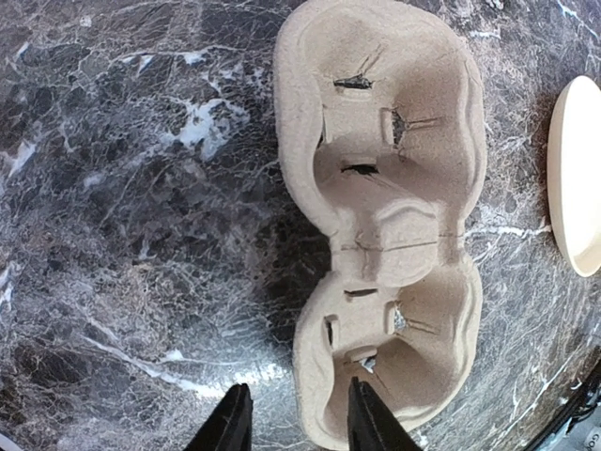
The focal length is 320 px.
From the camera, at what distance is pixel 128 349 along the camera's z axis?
0.14m

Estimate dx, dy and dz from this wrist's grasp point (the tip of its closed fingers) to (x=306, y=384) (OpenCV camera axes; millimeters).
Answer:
(3, 10, 28)

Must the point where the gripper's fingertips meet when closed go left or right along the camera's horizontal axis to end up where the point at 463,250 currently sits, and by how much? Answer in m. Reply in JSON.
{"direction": "right", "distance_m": 0.077}

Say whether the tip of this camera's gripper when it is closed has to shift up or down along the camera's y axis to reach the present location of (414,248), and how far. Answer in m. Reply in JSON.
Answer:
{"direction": "up", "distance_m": 0.045}

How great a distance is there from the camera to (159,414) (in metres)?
0.15

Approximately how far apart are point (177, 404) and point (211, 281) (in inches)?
2.93

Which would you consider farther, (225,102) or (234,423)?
(225,102)

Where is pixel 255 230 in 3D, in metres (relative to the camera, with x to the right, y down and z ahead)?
(-0.017, 0.002, 0.151)

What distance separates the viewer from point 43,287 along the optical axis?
122mm

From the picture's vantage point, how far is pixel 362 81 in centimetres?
15.3

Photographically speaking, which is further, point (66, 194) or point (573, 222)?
point (573, 222)

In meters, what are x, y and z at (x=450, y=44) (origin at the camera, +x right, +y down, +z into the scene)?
(0.073, -0.084, 0.120)

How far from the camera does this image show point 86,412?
13.3 centimetres

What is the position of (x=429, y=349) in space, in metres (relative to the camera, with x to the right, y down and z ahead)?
(0.078, 0.070, 0.163)

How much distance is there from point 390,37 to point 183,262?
13.6cm

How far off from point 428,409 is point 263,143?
0.540ft

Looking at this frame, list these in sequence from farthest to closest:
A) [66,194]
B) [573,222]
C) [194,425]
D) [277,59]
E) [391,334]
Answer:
[573,222], [391,334], [194,425], [66,194], [277,59]

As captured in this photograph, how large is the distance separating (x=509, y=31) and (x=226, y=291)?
293 mm

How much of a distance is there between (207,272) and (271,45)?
0.12 meters

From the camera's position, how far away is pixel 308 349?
11.9cm

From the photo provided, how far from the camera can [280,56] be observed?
10.1 centimetres

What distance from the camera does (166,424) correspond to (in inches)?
5.82

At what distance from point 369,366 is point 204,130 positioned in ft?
0.51

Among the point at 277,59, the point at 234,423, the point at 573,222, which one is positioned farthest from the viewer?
the point at 573,222

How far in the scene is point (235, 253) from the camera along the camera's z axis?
0.491 ft

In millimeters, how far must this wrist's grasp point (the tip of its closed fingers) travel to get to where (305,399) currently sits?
34

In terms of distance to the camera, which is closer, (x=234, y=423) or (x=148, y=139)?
(x=234, y=423)
